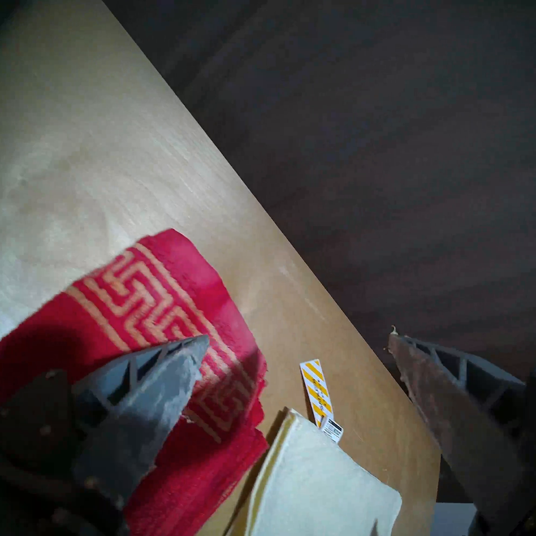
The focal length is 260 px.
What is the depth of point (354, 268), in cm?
105.9
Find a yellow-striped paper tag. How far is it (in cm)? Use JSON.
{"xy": [312, 375], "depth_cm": 32.4}
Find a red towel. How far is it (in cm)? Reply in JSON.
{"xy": [158, 293], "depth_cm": 14.4}
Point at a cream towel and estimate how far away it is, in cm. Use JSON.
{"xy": [310, 488], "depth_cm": 25.4}
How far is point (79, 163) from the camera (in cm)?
17.8
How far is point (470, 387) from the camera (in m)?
0.073
